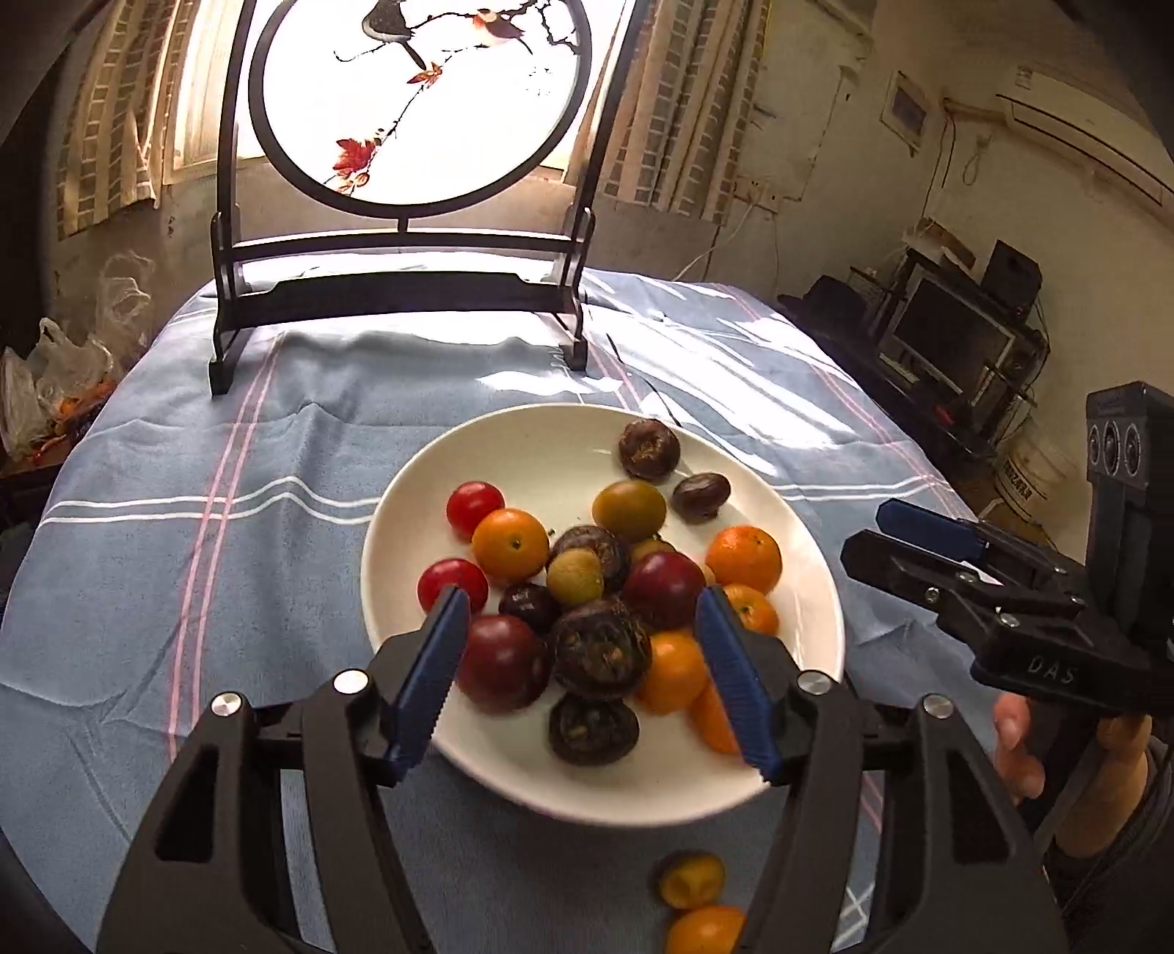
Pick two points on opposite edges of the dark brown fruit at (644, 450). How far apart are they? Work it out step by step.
Physical size ~ 4.1 cm
Endpoints: (618, 450), (679, 450)
Apparent size = 679 - 618 = 61 px
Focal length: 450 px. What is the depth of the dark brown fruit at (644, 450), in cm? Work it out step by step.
Depth = focal length * physical size / apparent size = 450 * 4.1 / 61 = 30.2 cm
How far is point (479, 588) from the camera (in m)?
0.195
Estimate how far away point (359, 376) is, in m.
0.333
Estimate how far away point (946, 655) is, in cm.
23.7
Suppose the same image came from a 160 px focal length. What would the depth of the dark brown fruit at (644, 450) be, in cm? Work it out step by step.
Depth = focal length * physical size / apparent size = 160 * 4.1 / 61 = 10.8 cm
